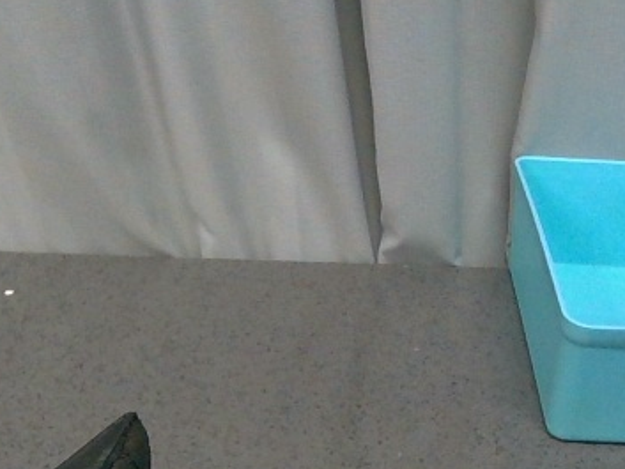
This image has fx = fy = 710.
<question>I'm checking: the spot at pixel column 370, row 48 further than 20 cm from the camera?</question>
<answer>Yes.</answer>
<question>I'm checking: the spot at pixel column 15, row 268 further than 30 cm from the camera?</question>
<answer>Yes.</answer>
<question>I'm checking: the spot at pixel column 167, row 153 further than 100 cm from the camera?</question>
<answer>No.</answer>
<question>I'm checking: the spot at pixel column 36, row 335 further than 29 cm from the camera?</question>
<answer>Yes.</answer>
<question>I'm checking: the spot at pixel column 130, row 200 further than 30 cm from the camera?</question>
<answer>Yes.</answer>
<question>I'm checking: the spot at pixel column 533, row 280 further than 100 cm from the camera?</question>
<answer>No.</answer>
